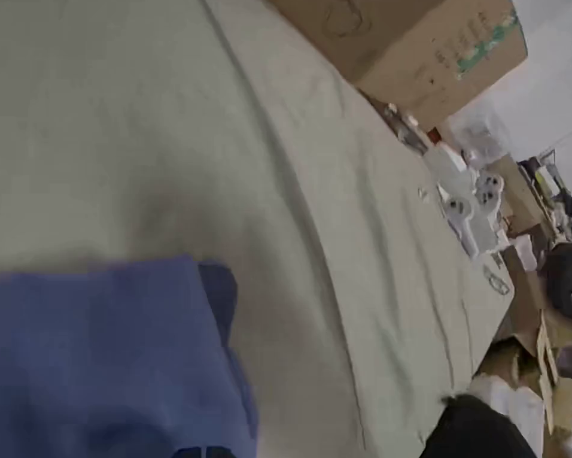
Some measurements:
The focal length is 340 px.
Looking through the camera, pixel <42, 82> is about 20 centimetres away.
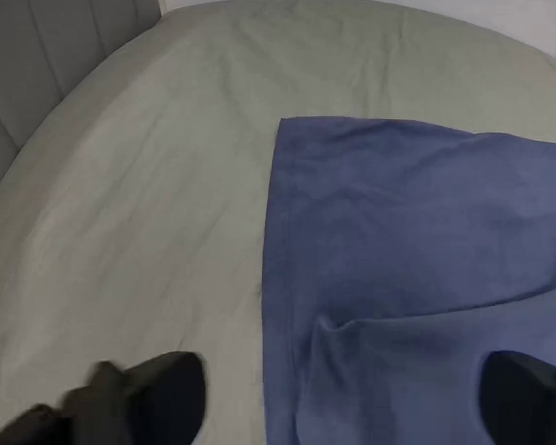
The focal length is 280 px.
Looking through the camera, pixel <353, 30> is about 43 centimetres away.
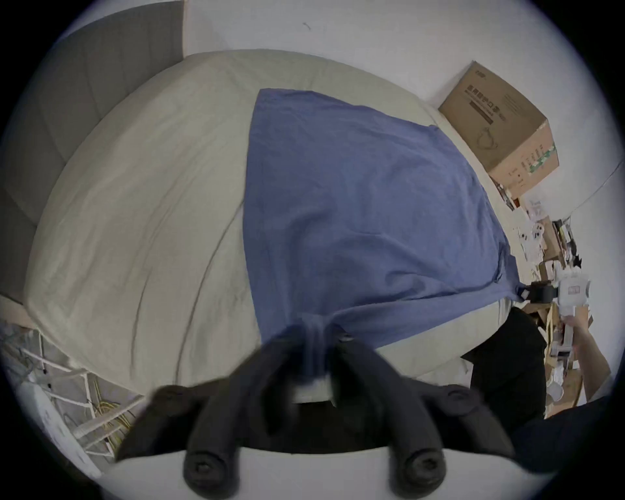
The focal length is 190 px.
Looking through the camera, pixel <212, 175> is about 19 centimetres away.
